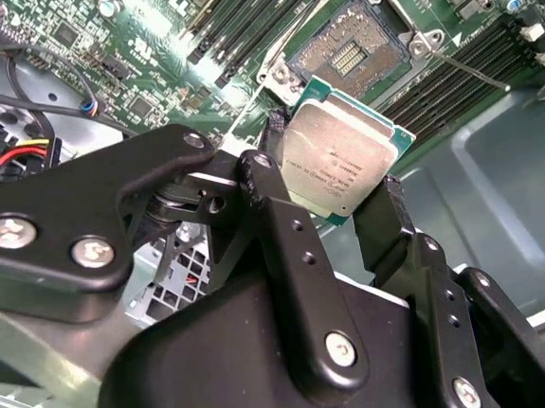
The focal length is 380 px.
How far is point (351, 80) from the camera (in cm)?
23.9
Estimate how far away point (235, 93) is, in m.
0.247
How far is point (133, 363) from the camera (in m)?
0.053
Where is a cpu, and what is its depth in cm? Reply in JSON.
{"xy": [336, 165], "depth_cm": 14.5}
